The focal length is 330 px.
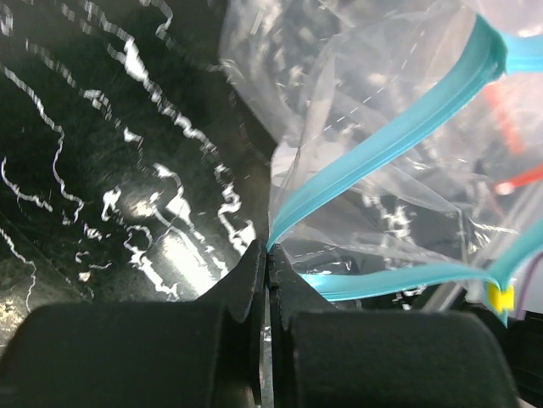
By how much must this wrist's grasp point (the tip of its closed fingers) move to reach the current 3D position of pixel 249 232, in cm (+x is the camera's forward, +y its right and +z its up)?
(13.4, -1.8, -0.2)

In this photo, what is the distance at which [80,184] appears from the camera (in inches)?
8.77

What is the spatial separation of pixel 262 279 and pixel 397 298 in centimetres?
32.0

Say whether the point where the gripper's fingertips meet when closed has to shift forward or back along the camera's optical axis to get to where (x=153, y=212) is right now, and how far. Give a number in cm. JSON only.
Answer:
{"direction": "forward", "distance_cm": 9.7}

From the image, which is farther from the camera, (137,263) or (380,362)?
(137,263)

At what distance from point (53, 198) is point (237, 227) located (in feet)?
0.43

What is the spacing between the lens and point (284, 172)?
11.68 inches

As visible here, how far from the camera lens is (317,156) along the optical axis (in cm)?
30.5

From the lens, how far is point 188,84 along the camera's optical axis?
0.26 m

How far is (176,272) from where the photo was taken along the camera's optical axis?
25.5 cm

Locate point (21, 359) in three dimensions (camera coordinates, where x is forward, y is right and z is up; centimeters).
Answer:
(3.1, -2.3, -1.4)

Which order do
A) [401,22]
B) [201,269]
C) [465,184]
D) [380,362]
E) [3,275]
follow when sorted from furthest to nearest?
[465,184]
[401,22]
[201,269]
[3,275]
[380,362]

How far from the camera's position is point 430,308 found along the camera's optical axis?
403 millimetres

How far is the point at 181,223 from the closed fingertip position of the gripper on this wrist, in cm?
12.7

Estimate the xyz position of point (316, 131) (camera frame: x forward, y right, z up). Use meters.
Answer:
(0.308, 0.041, 0.071)

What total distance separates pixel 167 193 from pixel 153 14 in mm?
132

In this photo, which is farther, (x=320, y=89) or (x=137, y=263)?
(x=320, y=89)

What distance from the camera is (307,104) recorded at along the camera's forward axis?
30.5 centimetres

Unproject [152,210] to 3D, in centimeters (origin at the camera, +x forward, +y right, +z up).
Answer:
(24.5, -9.0, -0.2)

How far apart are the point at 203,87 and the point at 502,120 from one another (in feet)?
1.20

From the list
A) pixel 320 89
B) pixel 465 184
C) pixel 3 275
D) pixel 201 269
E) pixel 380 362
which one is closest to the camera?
pixel 380 362

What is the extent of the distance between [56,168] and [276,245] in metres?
0.17

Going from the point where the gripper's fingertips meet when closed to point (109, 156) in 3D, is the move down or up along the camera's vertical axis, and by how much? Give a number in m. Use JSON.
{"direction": "up", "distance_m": 0.055}

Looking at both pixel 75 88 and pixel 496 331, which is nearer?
pixel 75 88

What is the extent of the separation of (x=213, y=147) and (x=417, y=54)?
0.849 ft

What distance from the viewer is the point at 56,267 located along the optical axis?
21.8cm

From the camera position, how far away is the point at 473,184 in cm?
40.8
